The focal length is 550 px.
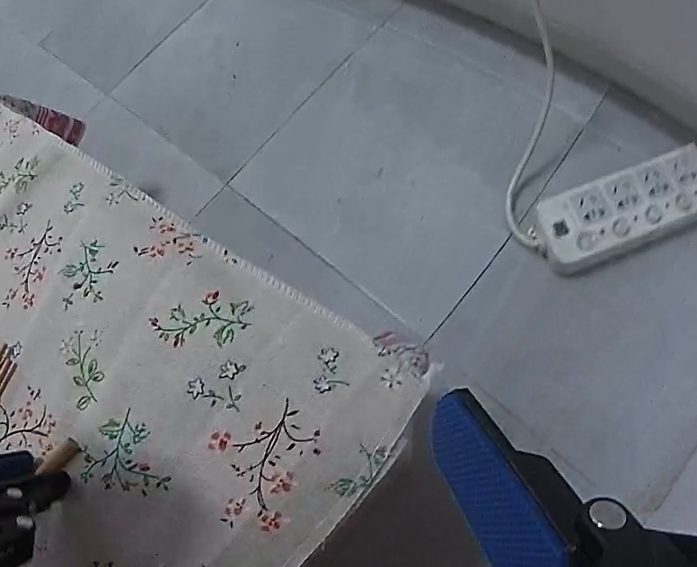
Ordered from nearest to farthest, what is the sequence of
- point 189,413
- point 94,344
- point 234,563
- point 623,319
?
point 234,563
point 189,413
point 94,344
point 623,319

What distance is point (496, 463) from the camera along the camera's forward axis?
9.4 centimetres

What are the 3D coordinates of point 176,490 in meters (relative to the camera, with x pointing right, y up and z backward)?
(-0.077, -0.100, -0.242)

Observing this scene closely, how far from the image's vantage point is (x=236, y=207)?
2.054 ft

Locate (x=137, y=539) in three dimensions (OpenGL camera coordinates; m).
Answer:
(-0.095, -0.127, -0.235)

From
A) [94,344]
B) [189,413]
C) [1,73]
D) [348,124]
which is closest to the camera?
[189,413]

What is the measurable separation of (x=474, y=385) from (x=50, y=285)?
371 mm

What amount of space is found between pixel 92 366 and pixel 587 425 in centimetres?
41.6

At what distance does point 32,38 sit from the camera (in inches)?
34.91

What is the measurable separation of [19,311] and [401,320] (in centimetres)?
34.9

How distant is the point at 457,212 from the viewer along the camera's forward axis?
1.861ft

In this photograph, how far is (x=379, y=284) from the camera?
0.557 meters

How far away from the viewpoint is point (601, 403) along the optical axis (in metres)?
0.468

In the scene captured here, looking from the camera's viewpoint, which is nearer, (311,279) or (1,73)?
(311,279)

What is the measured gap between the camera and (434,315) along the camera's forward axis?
1.747ft

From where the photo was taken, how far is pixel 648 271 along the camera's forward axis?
1.633 feet

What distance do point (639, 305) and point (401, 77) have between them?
0.382m

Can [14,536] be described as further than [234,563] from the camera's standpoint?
No

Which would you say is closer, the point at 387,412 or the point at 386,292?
the point at 387,412

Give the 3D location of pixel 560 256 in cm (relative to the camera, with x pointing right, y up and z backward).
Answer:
(20.3, 2.2, -49.8)

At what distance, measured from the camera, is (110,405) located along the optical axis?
26.6 cm

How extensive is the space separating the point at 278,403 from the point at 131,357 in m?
0.087

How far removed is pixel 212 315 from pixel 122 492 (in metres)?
0.102
